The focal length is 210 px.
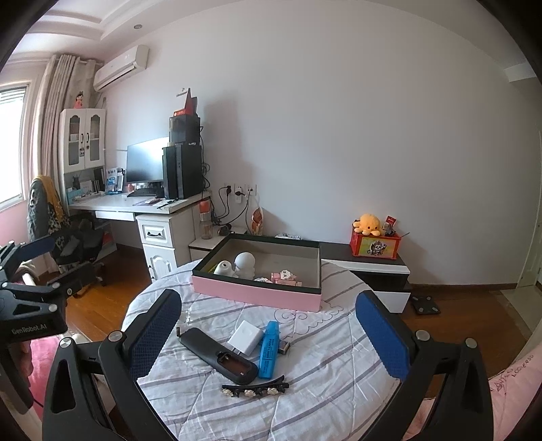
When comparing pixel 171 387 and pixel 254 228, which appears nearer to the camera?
pixel 171 387

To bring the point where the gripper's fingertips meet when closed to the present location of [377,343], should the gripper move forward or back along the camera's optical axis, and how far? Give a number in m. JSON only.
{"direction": "back", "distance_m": 0.053}

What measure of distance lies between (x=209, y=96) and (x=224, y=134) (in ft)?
1.194

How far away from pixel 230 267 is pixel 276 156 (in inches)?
43.97

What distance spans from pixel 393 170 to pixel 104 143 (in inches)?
111.94

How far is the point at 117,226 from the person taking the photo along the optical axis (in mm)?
2010

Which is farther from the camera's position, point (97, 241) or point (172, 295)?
point (97, 241)

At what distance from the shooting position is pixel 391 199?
129.3 cm

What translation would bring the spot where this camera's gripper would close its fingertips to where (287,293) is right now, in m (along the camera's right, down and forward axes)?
(0.039, 0.081, 0.263)

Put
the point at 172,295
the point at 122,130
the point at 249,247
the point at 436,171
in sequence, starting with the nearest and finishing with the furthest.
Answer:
the point at 172,295, the point at 249,247, the point at 436,171, the point at 122,130

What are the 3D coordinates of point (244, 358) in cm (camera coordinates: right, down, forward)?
(-3.4, 19.1, 27.7)

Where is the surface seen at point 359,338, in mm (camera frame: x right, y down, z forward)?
(167, 190, 313)

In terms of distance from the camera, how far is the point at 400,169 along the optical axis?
120.7 centimetres

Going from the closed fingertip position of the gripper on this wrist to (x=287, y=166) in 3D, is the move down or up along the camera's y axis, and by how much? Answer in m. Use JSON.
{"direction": "up", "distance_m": 0.495}

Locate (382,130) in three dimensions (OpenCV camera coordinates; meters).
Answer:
(0.797, -0.703, 1.157)

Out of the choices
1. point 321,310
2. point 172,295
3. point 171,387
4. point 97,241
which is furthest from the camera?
point 97,241

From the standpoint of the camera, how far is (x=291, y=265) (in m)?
0.572

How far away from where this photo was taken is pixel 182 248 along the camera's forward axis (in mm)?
1272

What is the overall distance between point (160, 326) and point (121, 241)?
260.8cm

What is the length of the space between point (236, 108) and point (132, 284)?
65.57 inches

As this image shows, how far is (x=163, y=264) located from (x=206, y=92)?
132.3 centimetres

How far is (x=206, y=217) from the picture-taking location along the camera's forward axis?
4.454 ft

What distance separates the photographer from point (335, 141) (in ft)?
4.148

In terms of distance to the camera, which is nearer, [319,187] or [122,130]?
[319,187]

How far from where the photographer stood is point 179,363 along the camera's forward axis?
10.19 inches

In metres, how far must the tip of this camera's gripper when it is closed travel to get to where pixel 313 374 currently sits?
0.225

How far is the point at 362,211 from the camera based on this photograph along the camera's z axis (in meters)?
1.371
